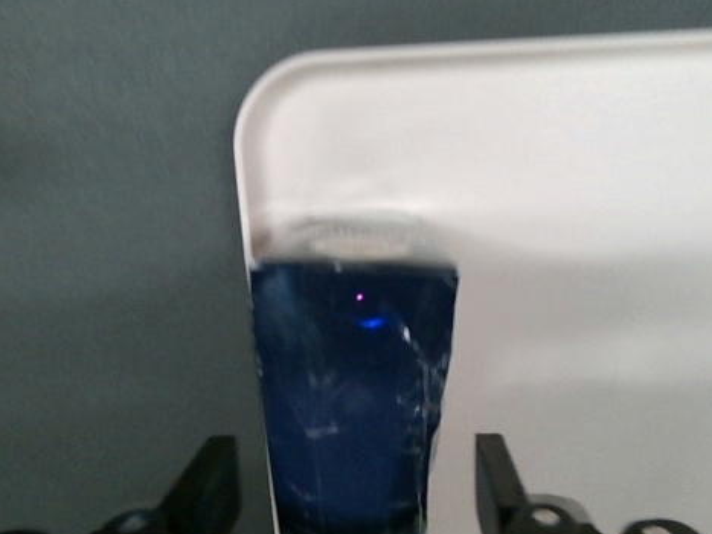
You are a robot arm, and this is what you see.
greater camera distance (the cookie box located at [352, 389], the spot at pixel [479, 273]): spot at pixel [479, 273]
the spot at pixel [26, 180] z distance from camera (cm): 19.6
the spot at pixel [481, 510] distance from viewpoint (cm): 13.9
camera depth of the spot at pixel [291, 151] (cm): 19.3
the spot at pixel [323, 73] camera distance (cm): 18.8
line length the spot at pixel [291, 151] to the cookie box located at [352, 389] (cm): 8.4
depth to the spot at pixel [2, 211] (cm): 19.9
true distance the spot at pixel [479, 273] to the spot at pixel [293, 212] (cm): 6.5
